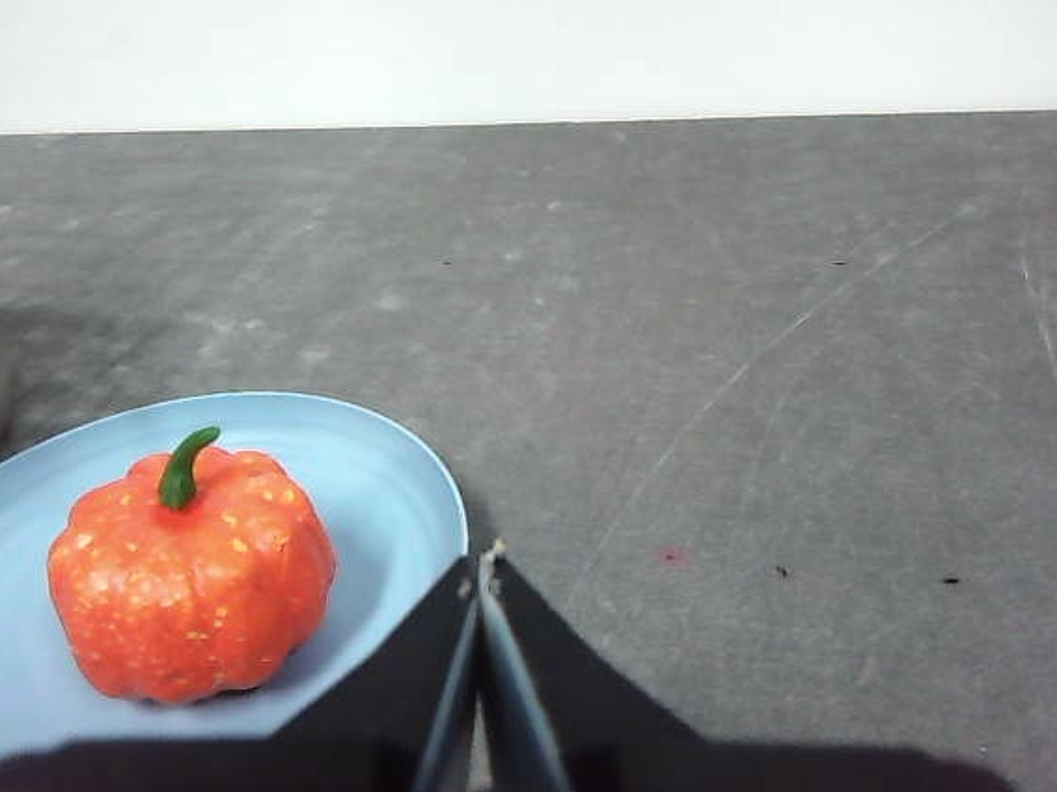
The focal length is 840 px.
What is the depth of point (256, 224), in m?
0.573
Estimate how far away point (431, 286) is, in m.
0.478
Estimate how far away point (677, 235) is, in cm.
50.9
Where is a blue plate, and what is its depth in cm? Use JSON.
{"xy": [373, 474], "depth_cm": 32.8}
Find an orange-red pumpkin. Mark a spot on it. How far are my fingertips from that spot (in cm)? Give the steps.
Where the fingertips would meet: at (480, 577), depth ≈ 13.4 cm
Orange-red pumpkin: at (192, 576), depth ≈ 22.6 cm
Ahead = object depth − fingertip depth = 22.6 − 13.4 = 9.2 cm
Right of the fingertips ≈ -7.7 cm
Down from the fingertips ≈ 1.8 cm
Total distance = √(ahead² + right² + down²) = √(9.2² + (-7.7)² + 1.8²) = 12.1 cm
